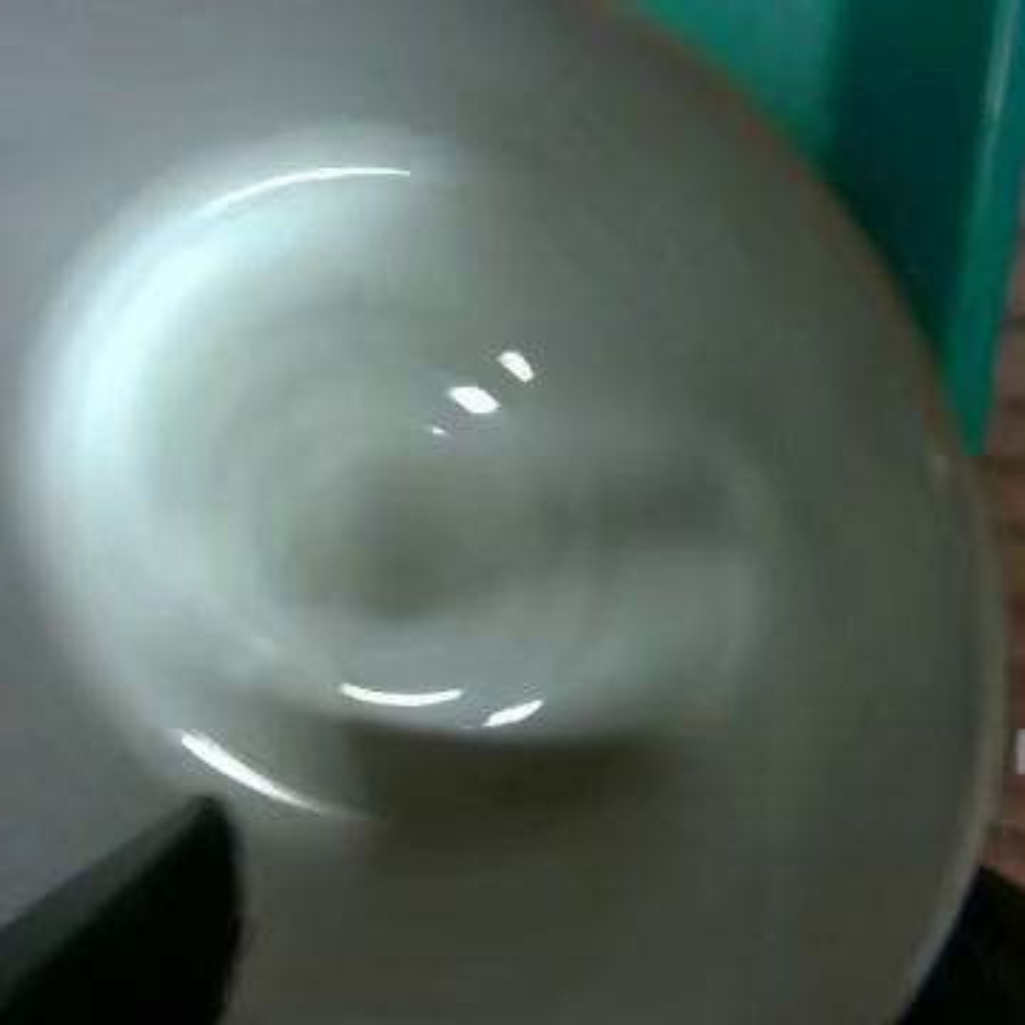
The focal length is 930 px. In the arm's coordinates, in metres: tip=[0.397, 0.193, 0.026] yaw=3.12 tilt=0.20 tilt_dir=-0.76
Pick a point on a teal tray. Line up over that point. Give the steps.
Teal tray: pixel (898, 81)
Spot straight below the gripper: (566, 727)
Offset right in the image ~ 0.032 m
Offset up in the image ~ 0.075 m
Image right, in the arm's axes = (cos(yaw), sin(yaw)) = (cos(3.12), sin(3.12)) = (-1.000, 0.022)
Image up, in the arm's axes = (-sin(yaw), cos(yaw)) = (-0.022, -1.000)
Move = offset right * image right + offset up * image up = 0.032 * (-1.000, 0.022) + 0.075 * (-0.022, -1.000) = (-0.034, -0.074) m
New position = tip + move = (0.397, 0.193) + (-0.034, -0.074) = (0.363, 0.119) m
Length of the move = sqrt((-0.034)**2 + (-0.074)**2) = 0.081 m
Lined up already (within 0.02 m)? 0.081 >= 0.02, so no
